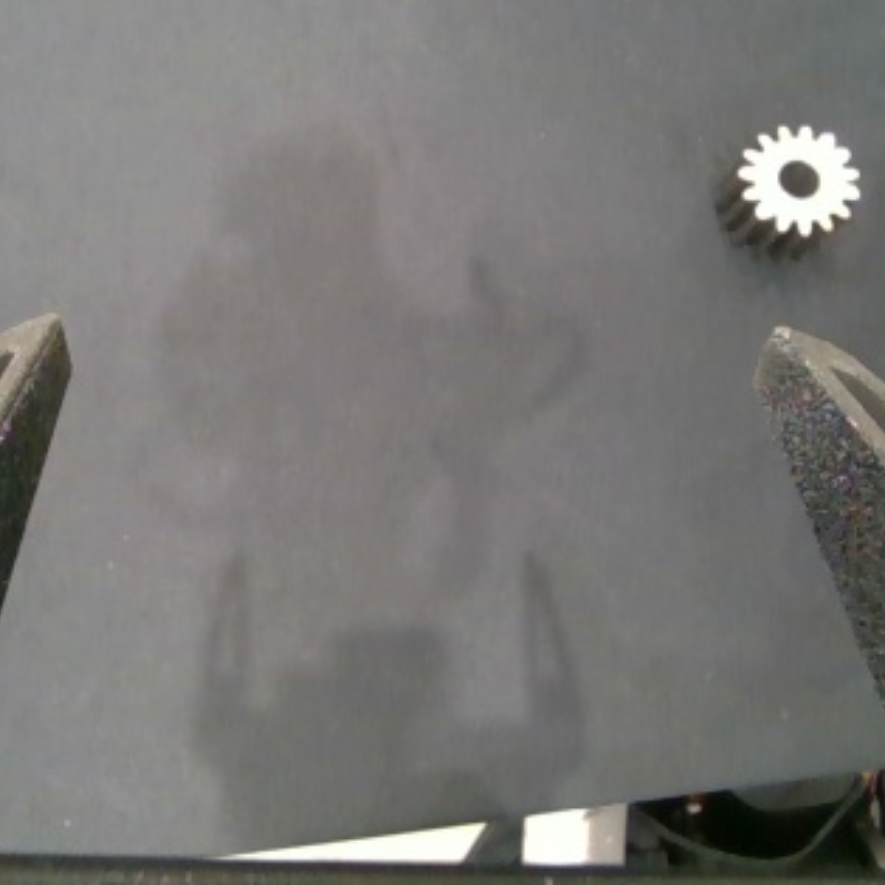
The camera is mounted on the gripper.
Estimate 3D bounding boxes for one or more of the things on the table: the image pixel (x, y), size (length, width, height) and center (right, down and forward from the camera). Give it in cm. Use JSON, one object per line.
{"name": "small metal gear", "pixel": [790, 190], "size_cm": [4.2, 3.9, 2.4], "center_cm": [12.6, -9.1, 34.6]}

